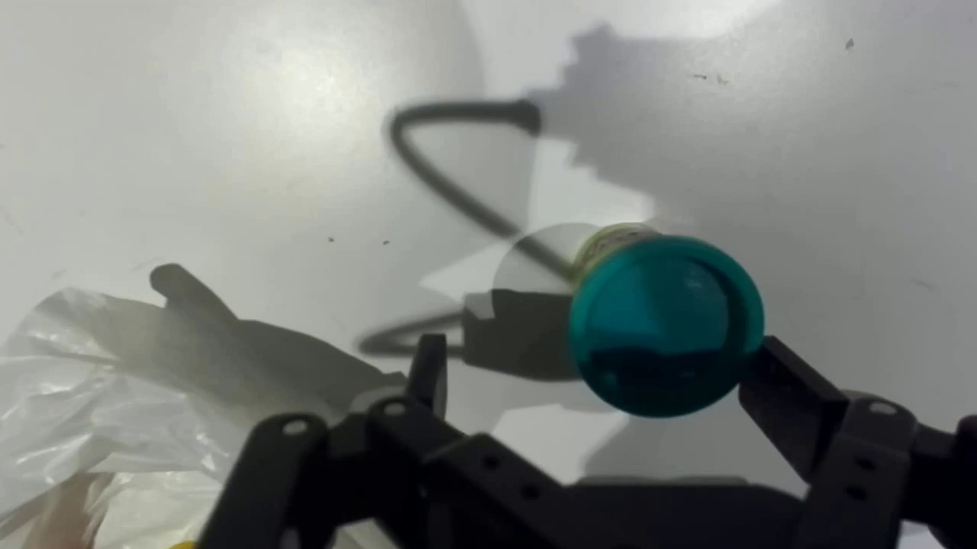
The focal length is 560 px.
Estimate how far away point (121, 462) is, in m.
0.20
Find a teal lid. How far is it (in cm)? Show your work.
Pixel: (663, 327)
Endpoints: (568, 317), (764, 326)
Span in the image = √((764 − 568)² + (326 − 317)²) = 196 px
True span ≈ 5.1 cm
Depth = focal length × true span ÷ span in the image = 560 × 5.1 ÷ 196 = 14.6 cm
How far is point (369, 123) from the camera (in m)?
0.19
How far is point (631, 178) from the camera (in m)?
0.19
